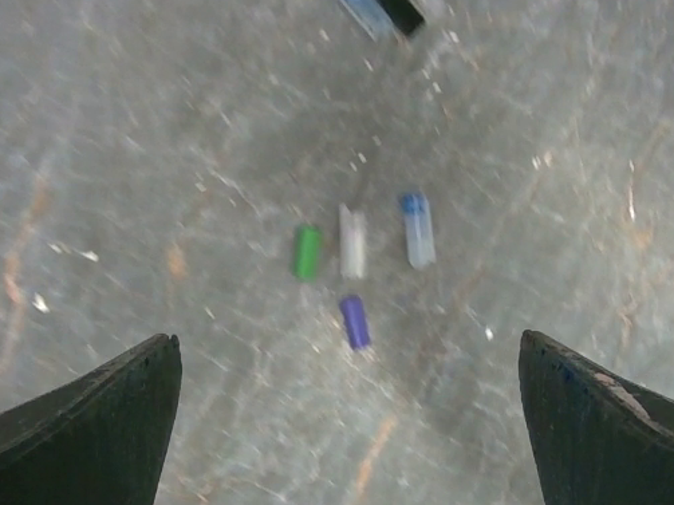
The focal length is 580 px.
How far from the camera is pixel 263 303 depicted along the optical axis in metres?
0.366

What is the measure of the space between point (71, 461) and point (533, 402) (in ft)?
0.318

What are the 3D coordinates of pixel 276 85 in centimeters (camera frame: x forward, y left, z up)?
(36.0, 3.7, 10.2)

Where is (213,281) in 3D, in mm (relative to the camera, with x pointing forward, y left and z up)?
(369, 78, -19)

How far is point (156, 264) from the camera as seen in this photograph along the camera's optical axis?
37.2 cm

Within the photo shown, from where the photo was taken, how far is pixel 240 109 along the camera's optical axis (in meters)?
0.363

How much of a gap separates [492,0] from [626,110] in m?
0.102

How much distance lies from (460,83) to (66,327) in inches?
11.57

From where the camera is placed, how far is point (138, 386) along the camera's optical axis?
118 mm

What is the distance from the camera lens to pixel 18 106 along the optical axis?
1.243ft

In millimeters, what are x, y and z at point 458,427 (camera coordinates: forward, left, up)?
(355, -76, -109)

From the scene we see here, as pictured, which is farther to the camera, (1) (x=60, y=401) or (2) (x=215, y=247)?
(2) (x=215, y=247)

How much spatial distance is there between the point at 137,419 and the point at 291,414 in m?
0.258

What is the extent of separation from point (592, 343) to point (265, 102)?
0.248 m

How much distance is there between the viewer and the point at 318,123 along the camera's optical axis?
358 millimetres

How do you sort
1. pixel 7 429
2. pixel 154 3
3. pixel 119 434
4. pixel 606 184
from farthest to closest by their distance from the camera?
pixel 154 3 → pixel 606 184 → pixel 119 434 → pixel 7 429

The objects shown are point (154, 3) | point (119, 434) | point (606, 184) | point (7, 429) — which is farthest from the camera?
point (154, 3)

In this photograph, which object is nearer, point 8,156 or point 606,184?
point 606,184

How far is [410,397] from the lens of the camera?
35.8 centimetres

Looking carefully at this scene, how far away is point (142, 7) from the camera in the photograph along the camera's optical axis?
36.7 cm

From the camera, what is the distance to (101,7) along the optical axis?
1.214 feet

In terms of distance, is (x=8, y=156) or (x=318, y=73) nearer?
(x=318, y=73)

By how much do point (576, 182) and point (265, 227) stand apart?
0.190 meters
